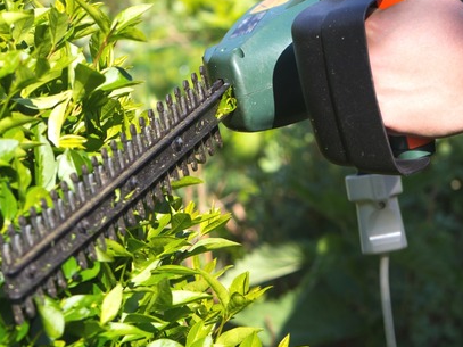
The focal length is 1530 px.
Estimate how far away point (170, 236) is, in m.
0.893
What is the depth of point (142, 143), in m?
0.898
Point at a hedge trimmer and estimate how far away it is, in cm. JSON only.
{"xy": [265, 93], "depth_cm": 99.4}
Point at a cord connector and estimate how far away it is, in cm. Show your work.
Location: (378, 212)
Opposite edges: (368, 174), (387, 250)
Size in the image = √((387 - 368)² + (250 - 174)²) = 78 px
Real size ≈ 6.2 cm
Distance = focal length × real size / size in the image = 1530 × 6.2 / 78 = 121.6 cm
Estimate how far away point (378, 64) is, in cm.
95.0
